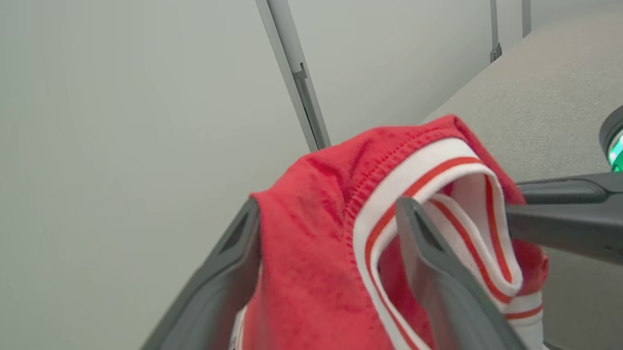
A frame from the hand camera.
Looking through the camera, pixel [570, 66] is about 58.1 cm away.
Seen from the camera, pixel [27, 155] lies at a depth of 44.3 cm.
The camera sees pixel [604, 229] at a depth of 11.7 cm.
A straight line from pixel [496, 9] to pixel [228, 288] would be 170.2 cm long.
